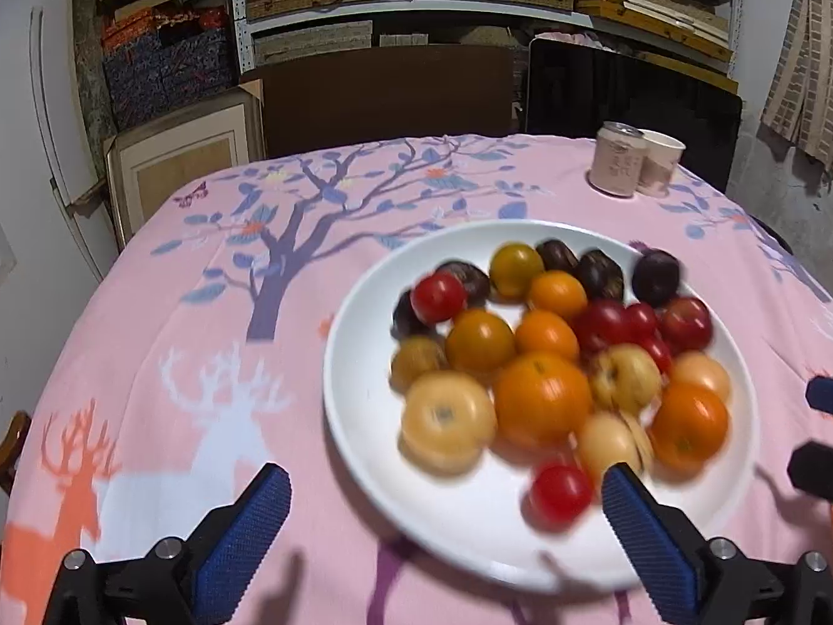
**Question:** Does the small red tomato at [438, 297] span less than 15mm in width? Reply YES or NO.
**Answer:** NO

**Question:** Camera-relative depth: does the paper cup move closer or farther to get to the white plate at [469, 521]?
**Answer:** Closer

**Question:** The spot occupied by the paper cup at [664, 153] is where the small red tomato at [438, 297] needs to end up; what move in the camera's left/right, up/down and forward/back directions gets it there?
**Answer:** 289mm to the right; 235mm up; 180mm forward

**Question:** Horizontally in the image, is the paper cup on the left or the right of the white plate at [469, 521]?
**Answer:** Right

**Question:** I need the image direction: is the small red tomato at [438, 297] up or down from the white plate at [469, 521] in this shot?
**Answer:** Up

